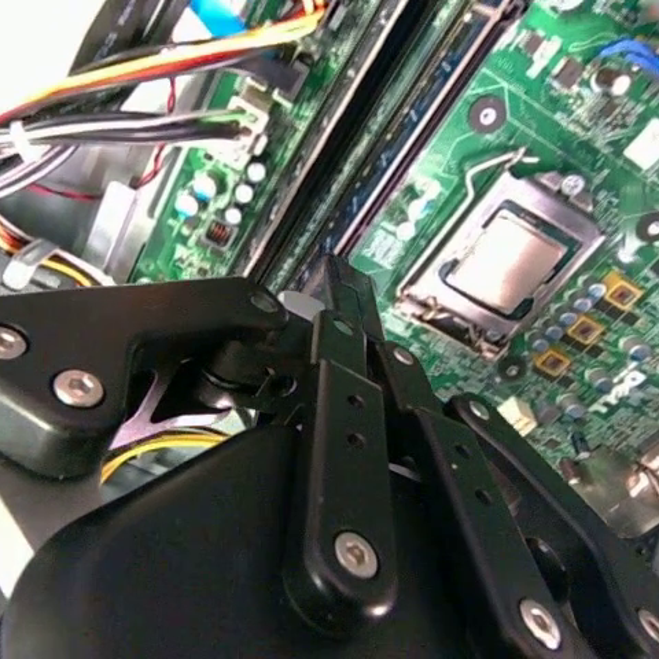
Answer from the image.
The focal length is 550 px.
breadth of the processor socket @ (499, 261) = 0.066 m.
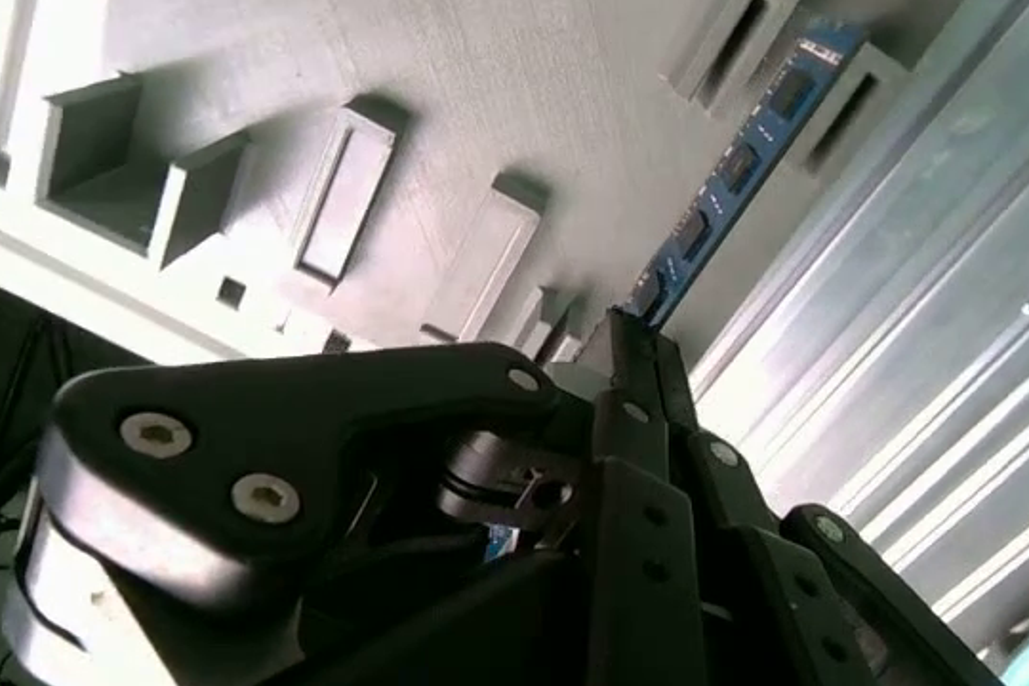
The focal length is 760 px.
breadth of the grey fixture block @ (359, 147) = 0.017 m.
